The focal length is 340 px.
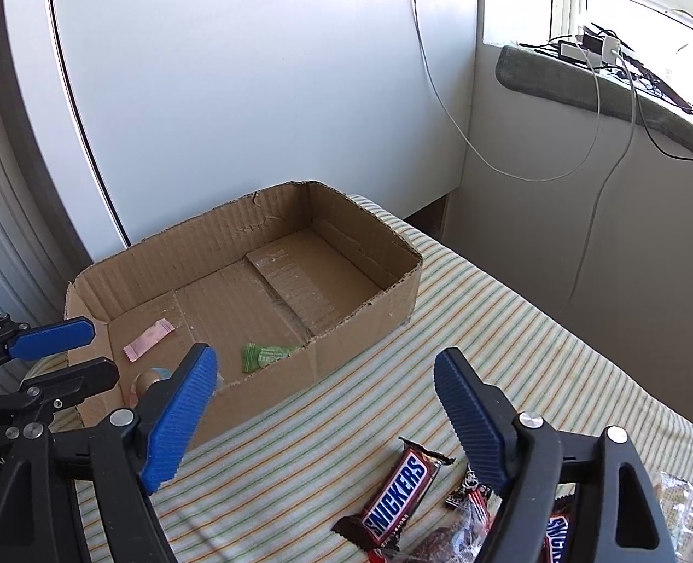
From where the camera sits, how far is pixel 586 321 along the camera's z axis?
542 millimetres

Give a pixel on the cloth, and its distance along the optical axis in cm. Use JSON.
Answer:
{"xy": [299, 441], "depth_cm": 20.4}

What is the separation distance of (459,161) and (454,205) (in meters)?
0.116

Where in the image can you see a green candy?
(266,354)

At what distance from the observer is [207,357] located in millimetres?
105

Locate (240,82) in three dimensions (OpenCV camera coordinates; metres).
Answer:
(-0.100, -0.191, 0.272)

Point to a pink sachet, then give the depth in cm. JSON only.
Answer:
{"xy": [149, 340], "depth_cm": 24.6}

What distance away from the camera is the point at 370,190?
19.50 inches

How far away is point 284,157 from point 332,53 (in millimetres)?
137

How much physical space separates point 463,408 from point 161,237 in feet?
0.902

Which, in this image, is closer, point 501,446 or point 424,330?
point 501,446

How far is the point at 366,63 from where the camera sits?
1.166 ft

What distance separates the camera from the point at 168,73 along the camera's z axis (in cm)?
22.0

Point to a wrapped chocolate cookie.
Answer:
[441,545]

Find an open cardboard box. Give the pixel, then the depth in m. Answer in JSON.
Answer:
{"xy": [376, 299], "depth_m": 0.208}

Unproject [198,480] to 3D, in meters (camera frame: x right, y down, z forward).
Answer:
(-0.094, 0.133, 0.178)

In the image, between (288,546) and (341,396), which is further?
(341,396)

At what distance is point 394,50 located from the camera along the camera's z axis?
36.8 centimetres

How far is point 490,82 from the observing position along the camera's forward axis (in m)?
0.493

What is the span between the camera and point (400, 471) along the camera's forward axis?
17.3 cm

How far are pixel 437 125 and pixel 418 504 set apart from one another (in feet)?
1.773

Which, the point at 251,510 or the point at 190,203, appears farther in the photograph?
the point at 190,203
